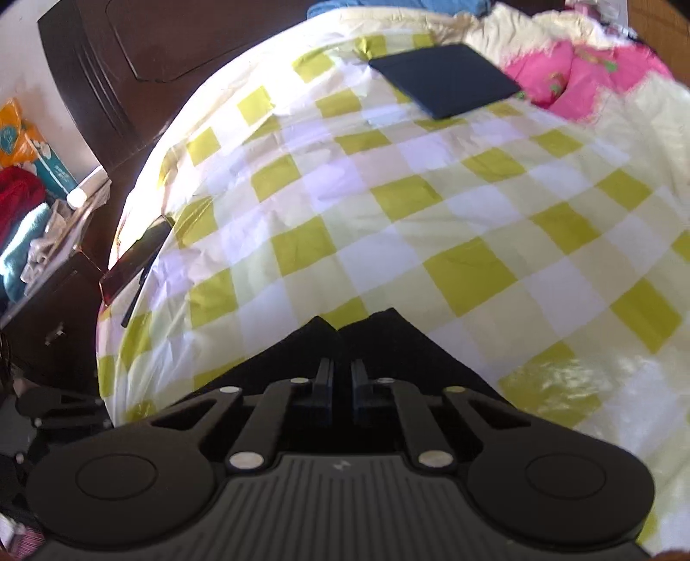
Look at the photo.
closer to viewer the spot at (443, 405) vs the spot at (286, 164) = spot at (443, 405)
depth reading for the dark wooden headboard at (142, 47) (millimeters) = 449
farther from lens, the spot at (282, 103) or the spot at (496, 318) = spot at (282, 103)
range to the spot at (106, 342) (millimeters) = 335
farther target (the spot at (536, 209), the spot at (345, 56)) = spot at (345, 56)
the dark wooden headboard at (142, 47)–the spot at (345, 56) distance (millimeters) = 476
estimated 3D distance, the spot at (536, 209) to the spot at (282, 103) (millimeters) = 378
